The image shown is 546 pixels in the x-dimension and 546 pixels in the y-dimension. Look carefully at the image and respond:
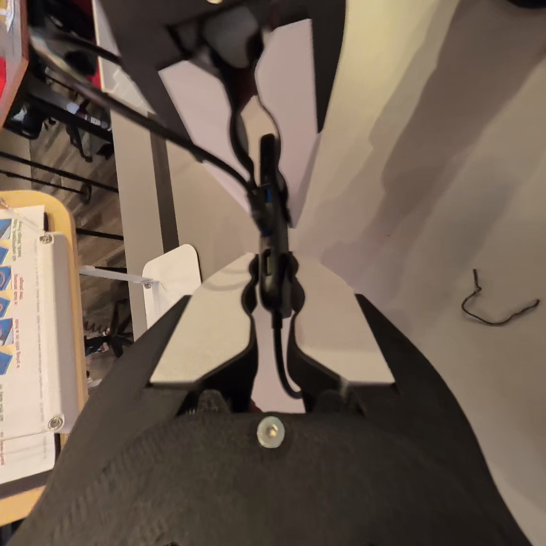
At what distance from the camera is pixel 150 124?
0.079 meters

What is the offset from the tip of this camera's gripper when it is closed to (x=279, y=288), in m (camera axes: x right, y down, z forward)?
(0.003, 0.018, -0.030)

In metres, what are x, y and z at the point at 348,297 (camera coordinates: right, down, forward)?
(0.030, 0.010, 0.092)

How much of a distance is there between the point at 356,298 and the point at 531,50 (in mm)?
272

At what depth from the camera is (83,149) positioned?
264.1 cm

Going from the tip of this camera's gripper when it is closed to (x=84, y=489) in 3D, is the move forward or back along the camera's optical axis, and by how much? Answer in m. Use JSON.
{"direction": "back", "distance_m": 0.101}

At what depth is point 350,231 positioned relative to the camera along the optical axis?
0.254m

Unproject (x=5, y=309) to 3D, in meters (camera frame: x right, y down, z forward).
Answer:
(-0.282, 0.038, 0.241)

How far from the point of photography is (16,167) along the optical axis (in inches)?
150.73

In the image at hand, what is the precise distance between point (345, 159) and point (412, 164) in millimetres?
69

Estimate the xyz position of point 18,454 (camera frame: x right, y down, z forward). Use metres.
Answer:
(-0.244, 0.174, 0.220)

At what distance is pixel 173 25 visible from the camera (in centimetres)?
8.9

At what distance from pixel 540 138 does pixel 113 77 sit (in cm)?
51.0

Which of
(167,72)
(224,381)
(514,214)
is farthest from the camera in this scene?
(514,214)

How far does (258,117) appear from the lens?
0.325 metres

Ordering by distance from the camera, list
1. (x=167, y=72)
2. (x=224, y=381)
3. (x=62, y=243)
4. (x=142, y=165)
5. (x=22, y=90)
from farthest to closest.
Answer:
(x=22, y=90), (x=142, y=165), (x=62, y=243), (x=167, y=72), (x=224, y=381)

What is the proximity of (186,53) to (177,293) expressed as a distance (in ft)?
1.164

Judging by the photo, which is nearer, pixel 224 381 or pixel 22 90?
pixel 224 381

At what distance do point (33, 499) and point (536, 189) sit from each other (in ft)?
1.698

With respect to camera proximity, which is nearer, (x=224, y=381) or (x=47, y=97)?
(x=224, y=381)

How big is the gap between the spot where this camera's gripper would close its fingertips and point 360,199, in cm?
15.9

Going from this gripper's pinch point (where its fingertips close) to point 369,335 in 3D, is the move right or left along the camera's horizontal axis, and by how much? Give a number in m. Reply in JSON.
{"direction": "right", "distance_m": 0.031}

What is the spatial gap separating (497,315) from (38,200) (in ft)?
1.618

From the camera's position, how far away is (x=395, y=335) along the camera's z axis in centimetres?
7.6

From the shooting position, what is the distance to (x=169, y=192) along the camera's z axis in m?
0.431

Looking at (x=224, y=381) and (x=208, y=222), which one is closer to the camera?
(x=224, y=381)

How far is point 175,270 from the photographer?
1.336ft
